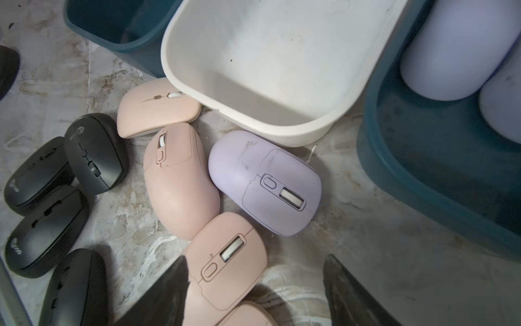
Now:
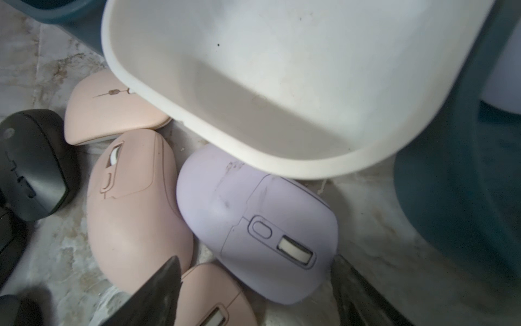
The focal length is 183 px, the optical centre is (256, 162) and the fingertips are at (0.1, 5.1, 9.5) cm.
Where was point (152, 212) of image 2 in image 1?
[192, 176]
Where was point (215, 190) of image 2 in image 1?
[239, 158]
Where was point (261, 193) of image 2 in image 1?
[269, 160]
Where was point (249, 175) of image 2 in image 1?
[261, 148]
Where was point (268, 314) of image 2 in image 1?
[273, 248]
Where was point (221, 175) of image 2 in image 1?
[242, 149]
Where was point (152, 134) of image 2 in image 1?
[187, 125]
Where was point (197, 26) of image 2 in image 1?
[216, 47]
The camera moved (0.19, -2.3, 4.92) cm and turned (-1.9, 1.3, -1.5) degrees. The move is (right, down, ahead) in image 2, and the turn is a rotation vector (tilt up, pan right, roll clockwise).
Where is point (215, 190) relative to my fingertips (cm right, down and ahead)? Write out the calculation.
Same point in image 1: (239, 158)
Lens distortion: small
Without the rotation = (239, 158) rotated by (1.9, -1.3, 1.5) degrees = (235, 151)
Shift in y = 151 − 190 = -39 px
Pixels from centre = 151 − 162 = -11 px
Depth = (focal length × move down − pixels from centre × move ahead) ÷ shift = (183 × (-2.3) − (-11) × 4.92) ÷ (-39) = (-420.9 − (-54.12)) ÷ (-39) = -366.78 ÷ (-39) = 9.4 cm
Right of the camera = (x − centre x) × depth ÷ focal length = (215 − 256) × 9.4 ÷ 183 = -2.1 cm
Down from the camera = (y − centre y) × depth ÷ focal length = (190 − 162) × 9.4 ÷ 183 = 1.4 cm
From the fingertips = (right, down, depth) − fingertips = (-2.1, 1.4, 9.4) − (0.1, 5.1, 9.5) = (-2.2, -3.7, -0.1) cm
Between the fingers? no
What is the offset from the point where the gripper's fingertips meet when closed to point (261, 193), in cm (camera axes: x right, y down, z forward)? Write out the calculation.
Same point in image 1: (269, 160)
Lens distortion: small
Without the rotation = (269, 160) rotated by (1.9, -1.3, 1.5) degrees = (265, 154)
Shift in y = 154 − 193 = -39 px
Pixels from centre = 154 − 162 = -8 px
Depth = (focal length × move down − pixels from centre × move ahead) ÷ shift = (183 × (-2.3) − (-8) × 4.92) ÷ (-39) = (-420.9 − (-39.36)) ÷ (-39) = -381.54 ÷ (-39) = 9.8 cm
Right of the camera = (x − centre x) × depth ÷ focal length = (261 − 256) × 9.8 ÷ 183 = 0.3 cm
Down from the camera = (y − centre y) × depth ÷ focal length = (193 − 162) × 9.8 ÷ 183 = 1.7 cm
From the fingertips = (right, down, depth) − fingertips = (0.3, 1.7, 9.8) − (0.1, 5.1, 9.5) = (0.2, -3.4, 0.3) cm
Between the fingers? no
